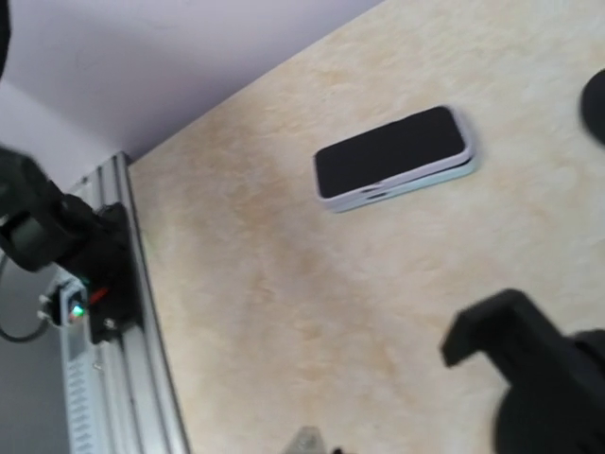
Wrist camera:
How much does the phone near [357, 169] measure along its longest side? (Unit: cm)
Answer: 15.1
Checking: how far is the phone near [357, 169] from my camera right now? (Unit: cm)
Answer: 45.5
